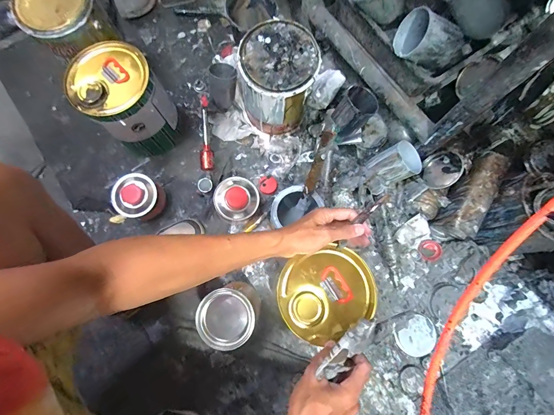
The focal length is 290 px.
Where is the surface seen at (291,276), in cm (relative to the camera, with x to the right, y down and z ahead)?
(2.4, 11.6, 49.3)

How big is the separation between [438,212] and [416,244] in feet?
0.303

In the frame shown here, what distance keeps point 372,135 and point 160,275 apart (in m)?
0.629

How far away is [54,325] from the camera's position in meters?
0.265

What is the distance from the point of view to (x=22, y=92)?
34.76 inches

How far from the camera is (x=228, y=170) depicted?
0.753 meters

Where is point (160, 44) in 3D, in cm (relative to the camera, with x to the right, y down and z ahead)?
(-33.8, -47.5, 85.5)

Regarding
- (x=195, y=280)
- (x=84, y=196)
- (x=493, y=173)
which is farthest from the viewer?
(x=84, y=196)

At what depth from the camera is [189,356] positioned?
64.9 centimetres

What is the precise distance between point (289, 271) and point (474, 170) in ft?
1.511

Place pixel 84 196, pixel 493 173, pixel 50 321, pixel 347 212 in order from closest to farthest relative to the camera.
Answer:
pixel 50 321 → pixel 347 212 → pixel 493 173 → pixel 84 196

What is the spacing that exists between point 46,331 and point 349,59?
2.425 ft

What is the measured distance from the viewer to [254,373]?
0.653 m

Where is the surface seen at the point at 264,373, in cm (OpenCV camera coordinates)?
(-2.9, 37.8, 67.1)

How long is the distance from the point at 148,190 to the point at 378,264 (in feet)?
1.910

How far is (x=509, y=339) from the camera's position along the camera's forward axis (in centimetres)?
64.5

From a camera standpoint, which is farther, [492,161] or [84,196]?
[84,196]

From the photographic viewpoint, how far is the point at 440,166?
0.665 metres

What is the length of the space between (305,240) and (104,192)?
1.938 feet

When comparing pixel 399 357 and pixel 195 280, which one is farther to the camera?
pixel 399 357

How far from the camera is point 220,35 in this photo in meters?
0.851

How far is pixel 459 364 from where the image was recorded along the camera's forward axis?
2.151ft
